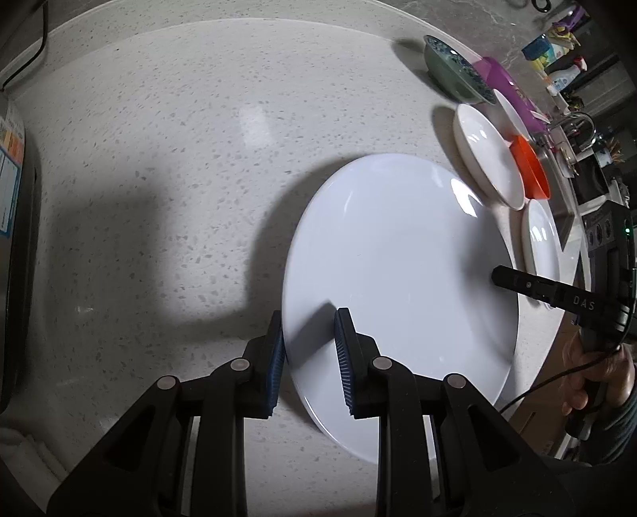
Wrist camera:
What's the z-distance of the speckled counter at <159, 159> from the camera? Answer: 0.125 meters
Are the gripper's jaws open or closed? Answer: Open
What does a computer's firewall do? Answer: Filters network traffic to block unwanted connections
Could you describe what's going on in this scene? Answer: A black two-fingered gripper reaches over a pale speckled counter, with one finger over a large white plate. Several bowls and dishes, including a bright orange one, sit toward the upper right near a sink. At the right edge, a hand holds a black device with an arm reaching over the plate.
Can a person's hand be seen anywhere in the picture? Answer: Yes, at the right edge
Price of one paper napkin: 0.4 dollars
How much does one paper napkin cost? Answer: 0.4 dollars
